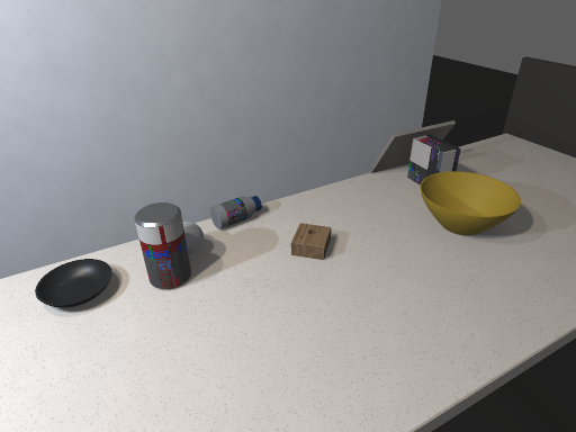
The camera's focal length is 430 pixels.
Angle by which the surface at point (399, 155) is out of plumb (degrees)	30
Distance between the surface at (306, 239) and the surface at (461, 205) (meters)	0.333
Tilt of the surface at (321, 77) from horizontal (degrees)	90
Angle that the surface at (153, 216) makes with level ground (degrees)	0
